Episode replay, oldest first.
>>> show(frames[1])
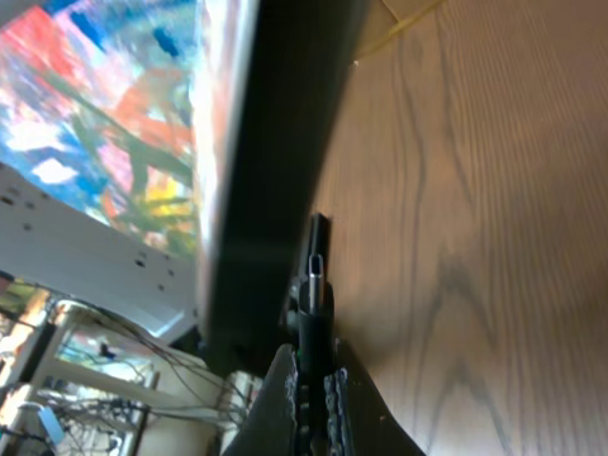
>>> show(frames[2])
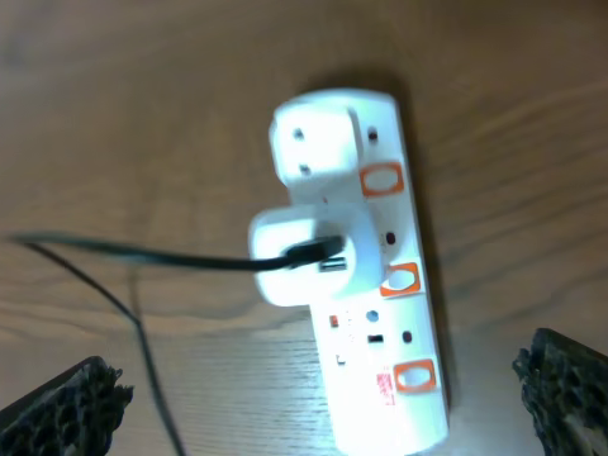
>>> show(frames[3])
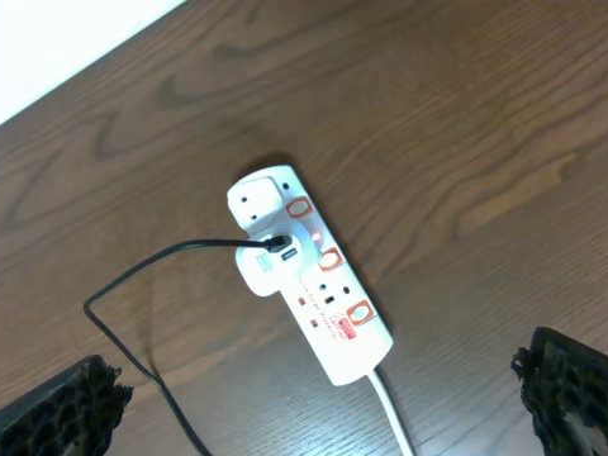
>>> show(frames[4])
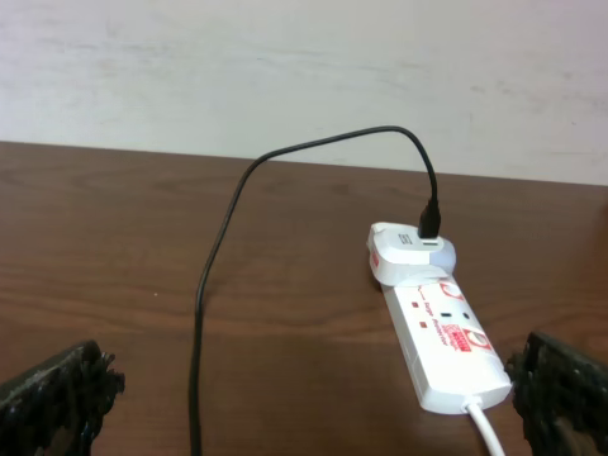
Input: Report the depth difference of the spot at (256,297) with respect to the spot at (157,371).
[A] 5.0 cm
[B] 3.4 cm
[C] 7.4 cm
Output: C
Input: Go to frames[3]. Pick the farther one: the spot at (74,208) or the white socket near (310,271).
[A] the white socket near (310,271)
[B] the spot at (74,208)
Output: B
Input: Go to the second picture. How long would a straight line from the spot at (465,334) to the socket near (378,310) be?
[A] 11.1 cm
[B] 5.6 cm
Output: B
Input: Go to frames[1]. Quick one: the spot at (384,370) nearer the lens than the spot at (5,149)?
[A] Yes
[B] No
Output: A
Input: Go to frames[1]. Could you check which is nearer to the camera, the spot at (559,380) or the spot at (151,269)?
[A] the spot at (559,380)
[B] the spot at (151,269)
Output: A
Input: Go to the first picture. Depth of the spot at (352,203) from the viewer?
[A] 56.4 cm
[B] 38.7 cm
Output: A
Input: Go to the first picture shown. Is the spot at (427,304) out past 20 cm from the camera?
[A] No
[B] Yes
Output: B
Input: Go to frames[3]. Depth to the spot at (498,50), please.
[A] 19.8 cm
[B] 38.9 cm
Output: B
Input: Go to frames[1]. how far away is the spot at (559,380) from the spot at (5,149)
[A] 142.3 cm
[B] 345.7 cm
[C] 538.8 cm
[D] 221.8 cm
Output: A
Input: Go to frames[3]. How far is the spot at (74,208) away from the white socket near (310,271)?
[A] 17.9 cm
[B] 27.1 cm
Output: B
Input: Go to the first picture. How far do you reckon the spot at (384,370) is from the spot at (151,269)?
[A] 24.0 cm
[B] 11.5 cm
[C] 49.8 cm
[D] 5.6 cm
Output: A
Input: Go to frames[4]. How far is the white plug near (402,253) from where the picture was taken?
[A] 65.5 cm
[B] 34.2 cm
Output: B
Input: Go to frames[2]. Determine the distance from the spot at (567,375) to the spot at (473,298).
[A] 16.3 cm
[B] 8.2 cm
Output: A
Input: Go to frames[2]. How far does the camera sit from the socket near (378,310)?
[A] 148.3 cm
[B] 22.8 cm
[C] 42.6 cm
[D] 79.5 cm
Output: B
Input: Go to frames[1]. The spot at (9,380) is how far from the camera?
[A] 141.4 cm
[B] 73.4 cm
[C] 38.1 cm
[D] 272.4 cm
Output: A
